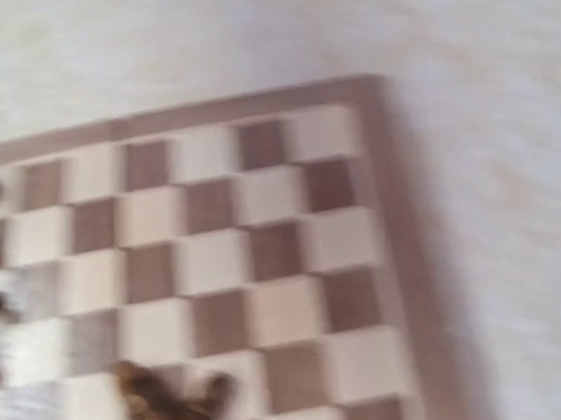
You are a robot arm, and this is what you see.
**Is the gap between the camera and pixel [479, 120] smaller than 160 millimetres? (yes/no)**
no

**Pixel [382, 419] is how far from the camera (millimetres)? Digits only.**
266

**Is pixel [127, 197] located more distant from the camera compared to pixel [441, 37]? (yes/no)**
no

